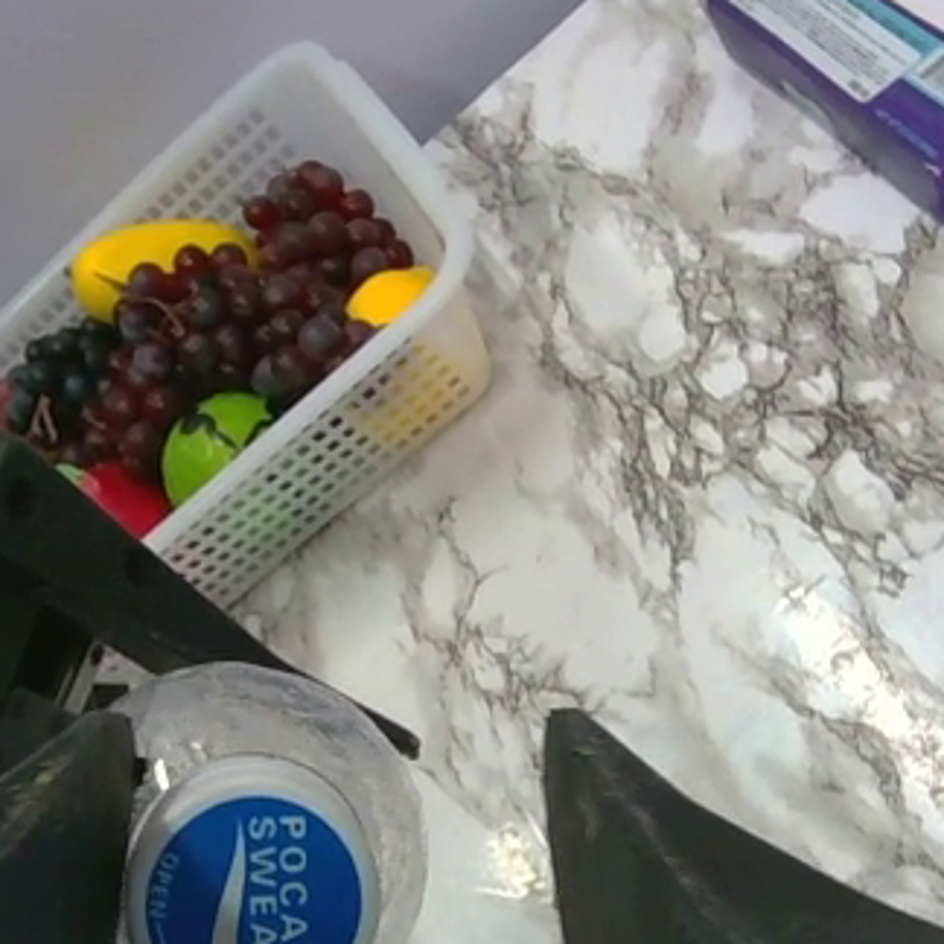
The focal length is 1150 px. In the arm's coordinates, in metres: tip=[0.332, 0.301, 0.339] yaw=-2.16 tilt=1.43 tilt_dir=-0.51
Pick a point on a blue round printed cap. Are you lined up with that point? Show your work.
Blue round printed cap: pixel (252, 895)
Going straight down, the gripper lands at: (357, 749)
Gap right in the picture ≈ -0.004 m
Gap up in the picture ≈ -0.023 m
Picture right, in the arm's axes = (cos(yaw), sin(yaw)) = (cos(-2.16), sin(-2.16)) = (-0.556, -0.831)
Picture up, in the arm's axes = (-sin(yaw), cos(yaw)) = (0.831, -0.556)
Move = gap right * picture right + gap up * picture up = -0.004 * (-0.556, -0.831) + (-0.023) * (0.831, -0.556) = (-0.017, 0.016) m
Target = tip + move = (0.332, 0.301) + (-0.017, 0.016) = (0.315, 0.317) m
Length of the move = sqrt((-0.017)^2 + 0.016^2) = 0.023 m
Lined up (within 0.02 m)? 0.023 >= 0.02, so no
